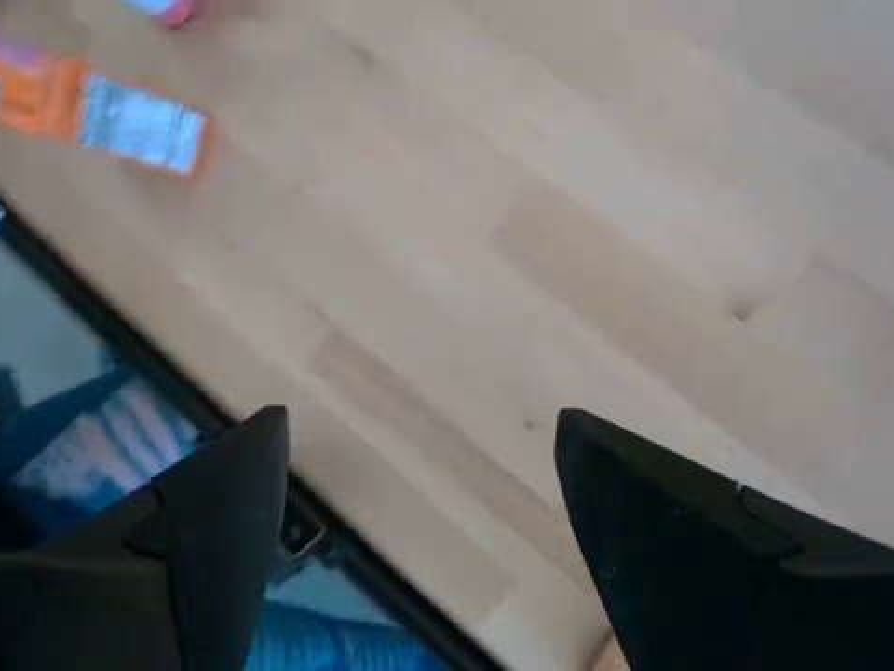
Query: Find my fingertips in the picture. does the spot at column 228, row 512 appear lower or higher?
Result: Lower.
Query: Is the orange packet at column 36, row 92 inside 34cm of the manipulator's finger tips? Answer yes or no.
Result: Yes.
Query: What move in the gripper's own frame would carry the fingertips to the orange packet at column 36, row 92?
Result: Left 16.7cm, up 6.2cm and forward 20.5cm.
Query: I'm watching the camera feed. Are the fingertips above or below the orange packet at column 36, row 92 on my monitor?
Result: Below.
